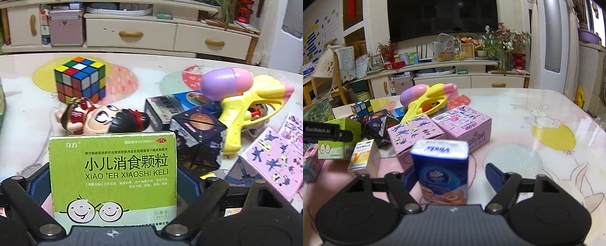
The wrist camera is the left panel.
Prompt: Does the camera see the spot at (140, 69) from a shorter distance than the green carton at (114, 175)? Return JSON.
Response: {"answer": false}

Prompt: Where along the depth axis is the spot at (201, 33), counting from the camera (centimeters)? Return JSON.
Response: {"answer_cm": 117.8}

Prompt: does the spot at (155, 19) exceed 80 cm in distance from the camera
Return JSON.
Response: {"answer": true}

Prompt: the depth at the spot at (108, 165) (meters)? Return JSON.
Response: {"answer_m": 0.113}

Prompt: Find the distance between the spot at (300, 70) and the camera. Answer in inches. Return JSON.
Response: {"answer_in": 48.4}

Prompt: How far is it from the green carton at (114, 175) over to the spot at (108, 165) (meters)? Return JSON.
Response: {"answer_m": 0.006}

